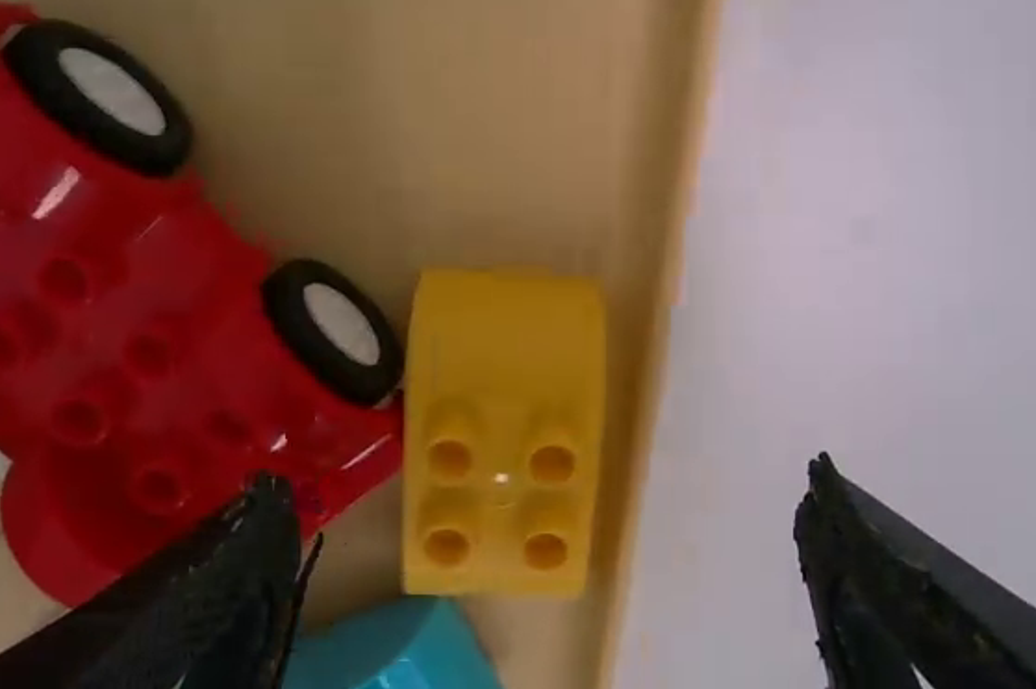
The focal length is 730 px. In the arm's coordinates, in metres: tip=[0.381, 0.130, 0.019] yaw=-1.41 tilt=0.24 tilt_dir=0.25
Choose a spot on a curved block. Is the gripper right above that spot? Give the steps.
Curved block: at (414, 643)
Going straight down, the gripper lands at: (544, 442)
Gap right in the picture ≈ -0.024 m
Gap up in the picture ≈ -0.044 m
Picture right, in the arm's axes = (cos(yaw), sin(yaw)) = (cos(-1.41), sin(-1.41)) = (0.160, -0.987)
Picture up, in the arm's axes = (-sin(yaw), cos(yaw)) = (0.987, 0.160)
Move = gap right · picture right + gap up · picture up = -0.024 · (0.160, -0.987) + (-0.044) · (0.987, 0.160) = (-0.047, 0.017) m
Goal = tip + move = (0.381, 0.130) + (-0.047, 0.017) = (0.334, 0.147) m
Length of the move = √((-0.047)² + 0.017²) = 0.050 m
Lined up (within 0.02 m)? 0.050 ≥ 0.02, so no
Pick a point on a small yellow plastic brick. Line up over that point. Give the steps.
Small yellow plastic brick: at (505, 347)
Going straight down, the gripper lands at: (544, 442)
Gap right in the picture ≈ -0.007 m
Gap up in the picture ≈ 0.015 m
Picture right, in the arm's axes = (cos(yaw), sin(yaw)) = (cos(-1.41), sin(-1.41)) = (0.160, -0.987)
Picture up, in the arm's axes = (-sin(yaw), cos(yaw)) = (0.987, 0.160)
Move = gap right · picture right + gap up · picture up = -0.007 · (0.160, -0.987) + 0.015 · (0.987, 0.160) = (0.014, 0.009) m
Goal = tip + move = (0.381, 0.130) + (0.014, 0.009) = (0.395, 0.139) m
Length of the move = √(0.014² + 0.009²) = 0.017 m
Lined up already (within 0.02 m)? 0.017 < 0.02, so yes
